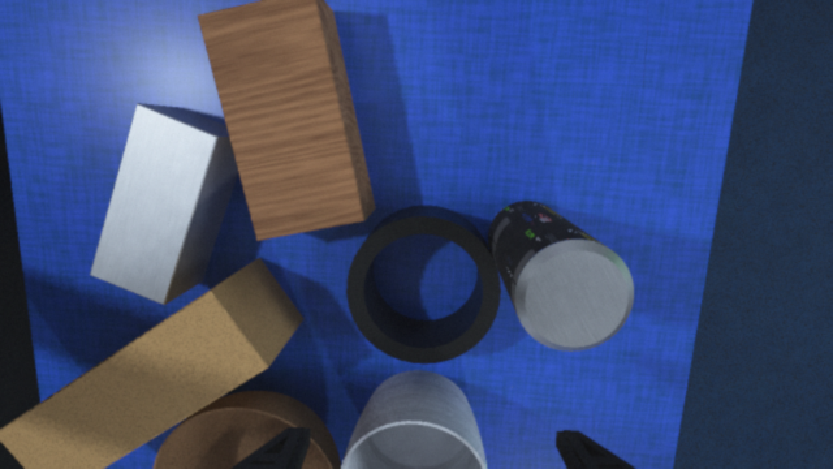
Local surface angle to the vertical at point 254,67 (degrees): 90
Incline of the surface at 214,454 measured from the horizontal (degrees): 51
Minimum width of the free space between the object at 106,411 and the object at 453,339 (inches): 2.0
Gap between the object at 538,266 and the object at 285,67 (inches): 3.2
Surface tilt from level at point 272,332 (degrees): 90
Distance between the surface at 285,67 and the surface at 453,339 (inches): 7.7
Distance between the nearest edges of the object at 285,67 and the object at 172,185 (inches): 0.3
